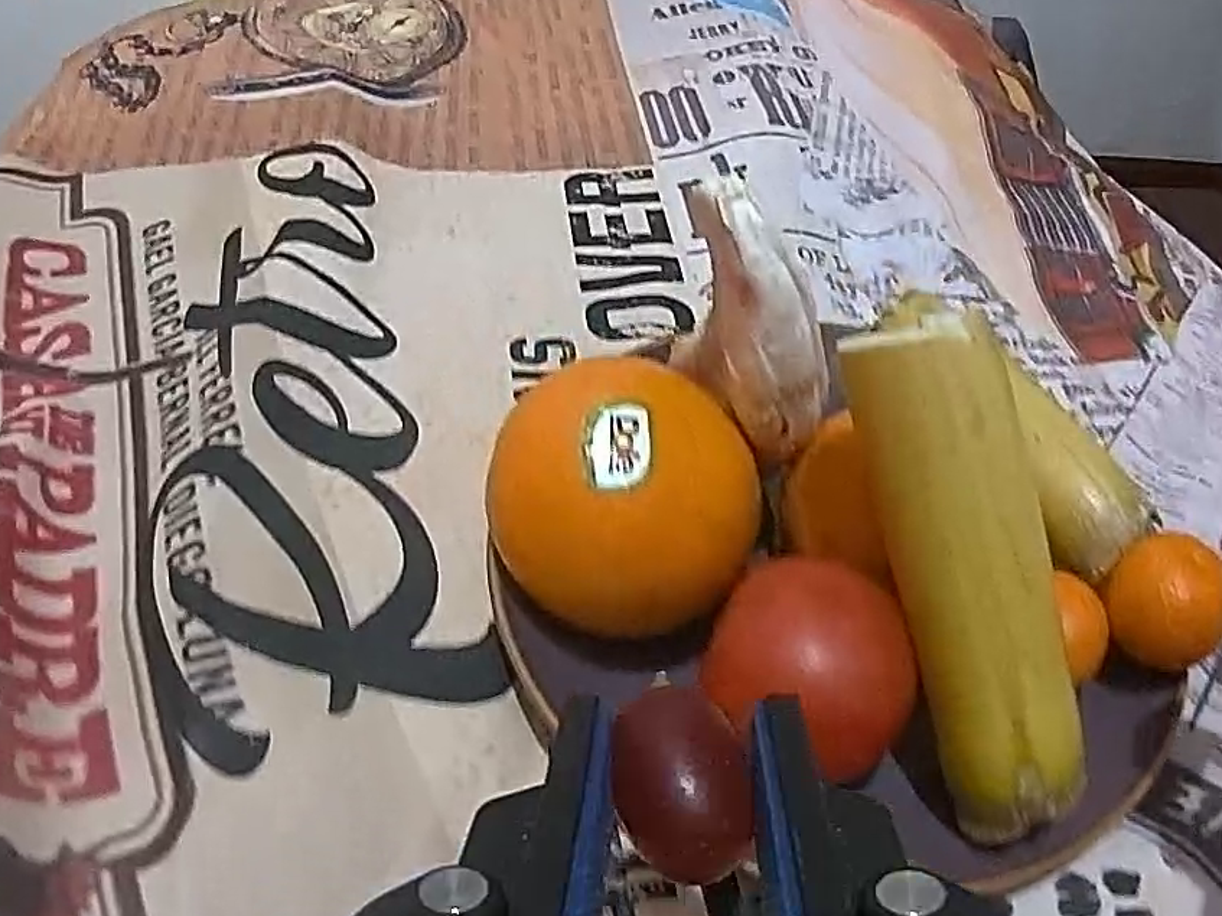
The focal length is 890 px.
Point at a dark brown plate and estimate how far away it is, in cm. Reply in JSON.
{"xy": [1130, 710], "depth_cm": 20.9}
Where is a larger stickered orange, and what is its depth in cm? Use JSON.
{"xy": [616, 482], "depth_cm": 18.4}
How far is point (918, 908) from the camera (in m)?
0.073
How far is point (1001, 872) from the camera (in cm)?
17.4
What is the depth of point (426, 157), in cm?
37.4
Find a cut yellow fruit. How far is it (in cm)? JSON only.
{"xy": [929, 391], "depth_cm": 16.5}
